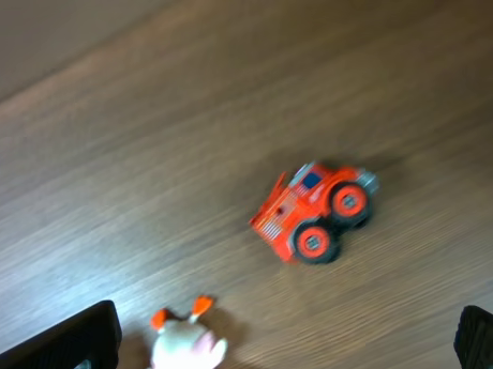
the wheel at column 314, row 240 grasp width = 3.7 centimetres
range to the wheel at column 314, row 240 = 28.4 centimetres
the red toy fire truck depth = 28.6 centimetres
